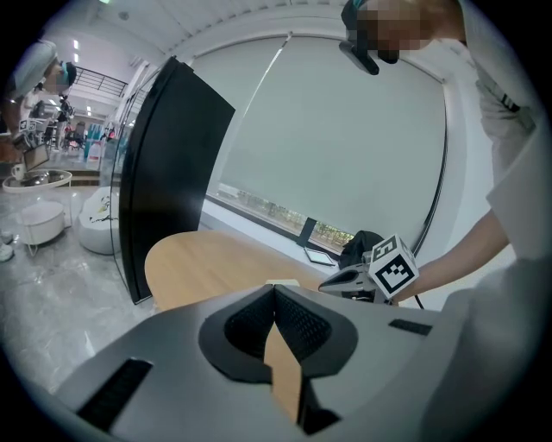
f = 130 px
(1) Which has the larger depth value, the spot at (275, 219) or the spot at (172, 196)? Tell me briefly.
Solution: The spot at (275, 219) is more distant.
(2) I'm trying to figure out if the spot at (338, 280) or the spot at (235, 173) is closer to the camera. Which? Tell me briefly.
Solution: That would be the spot at (338, 280).
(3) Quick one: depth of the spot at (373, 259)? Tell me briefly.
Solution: Roughly 197 mm from the viewpoint.
